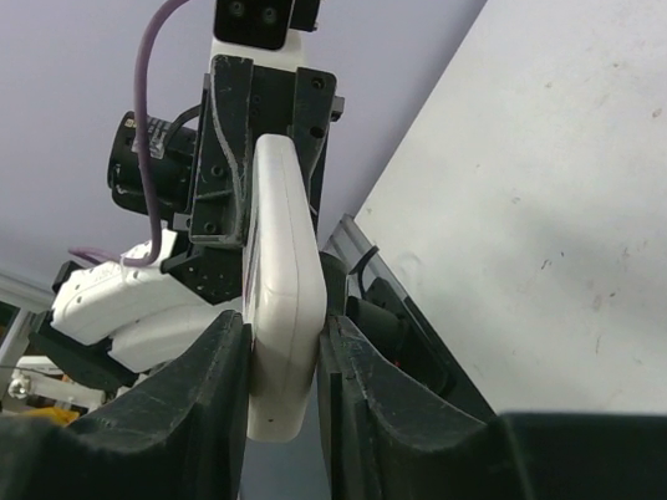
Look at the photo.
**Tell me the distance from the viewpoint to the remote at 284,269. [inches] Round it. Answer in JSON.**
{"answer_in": 5}

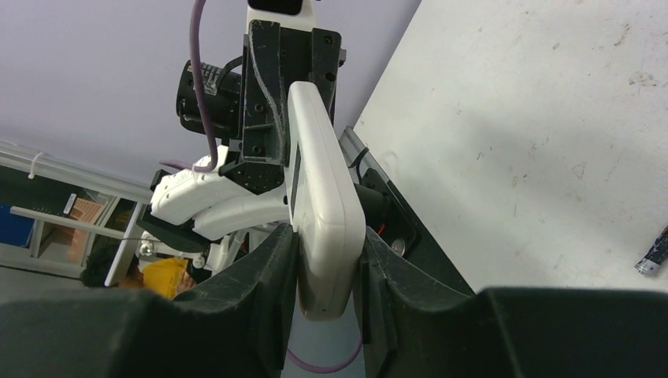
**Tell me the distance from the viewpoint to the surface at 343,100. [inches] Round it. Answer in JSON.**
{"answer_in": 29}

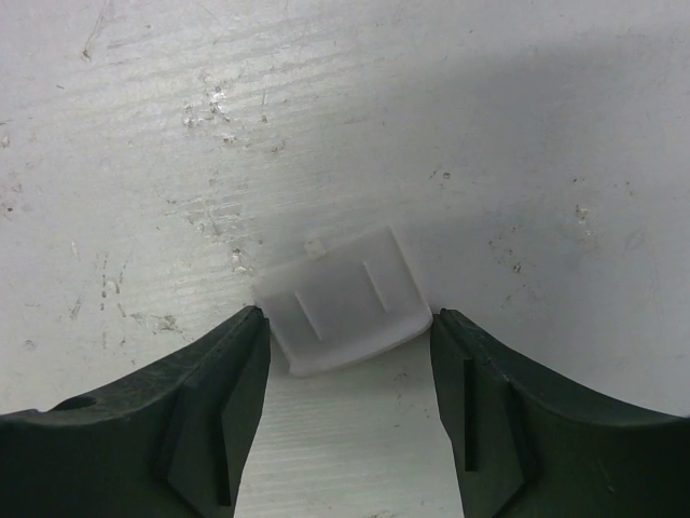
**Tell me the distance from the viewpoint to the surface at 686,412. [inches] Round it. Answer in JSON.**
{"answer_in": 6}

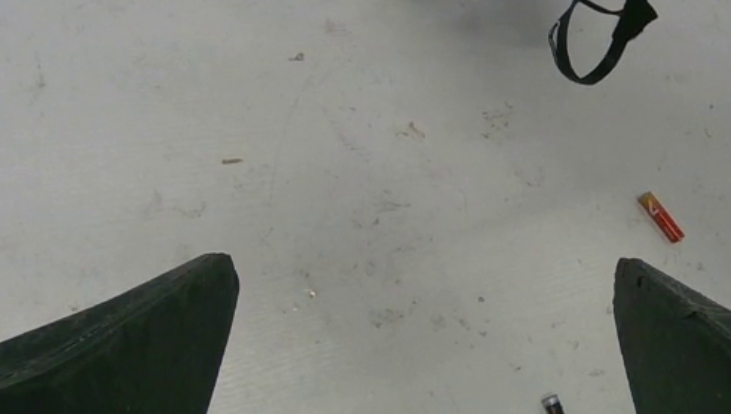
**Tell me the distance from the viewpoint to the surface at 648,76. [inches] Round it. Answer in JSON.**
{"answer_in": 20}

